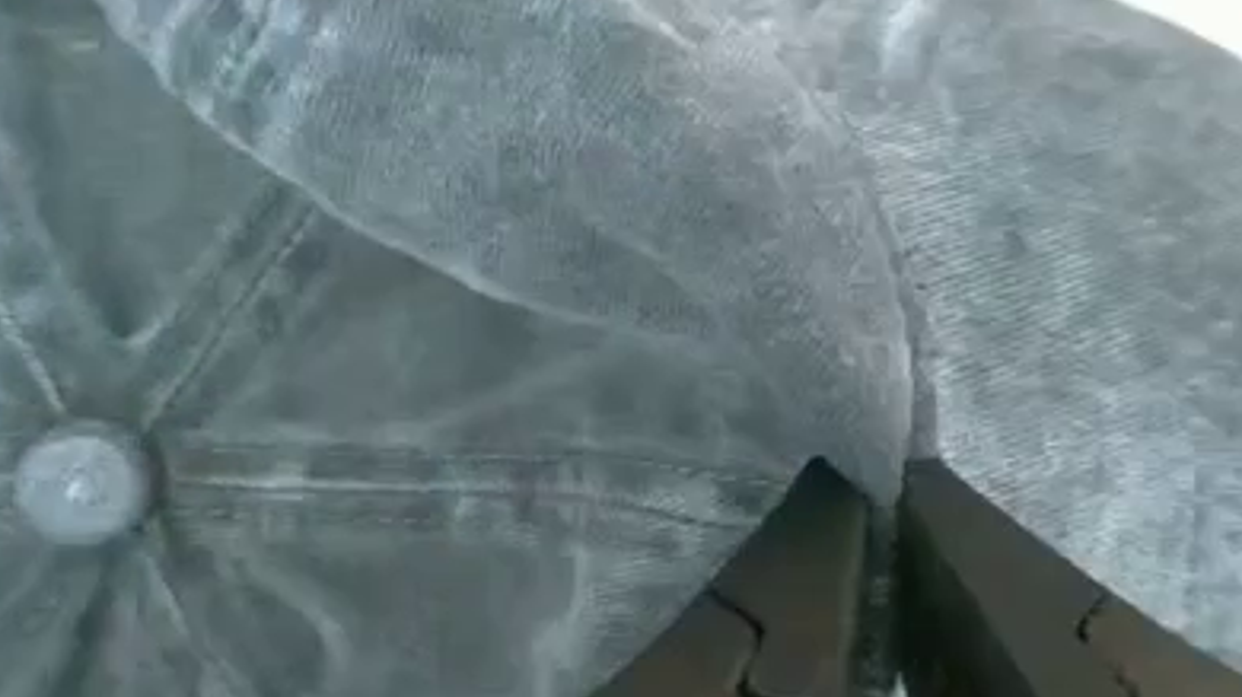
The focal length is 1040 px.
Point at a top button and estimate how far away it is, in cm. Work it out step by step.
Position in the image: (81, 475)
Opposite edges: (17, 483), (151, 483)
Size in pixels = 151 - 17 = 134 px
Actual size ≈ 1.7 cm
Distance from the camera = focal length * actual size / size in pixels = 1040 * 1.7 / 134 = 13.2 cm
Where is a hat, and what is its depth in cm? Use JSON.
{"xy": [371, 192], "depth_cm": 12.0}
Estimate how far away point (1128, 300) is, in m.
0.125
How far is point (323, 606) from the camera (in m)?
0.128
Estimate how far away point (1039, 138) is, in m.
0.127
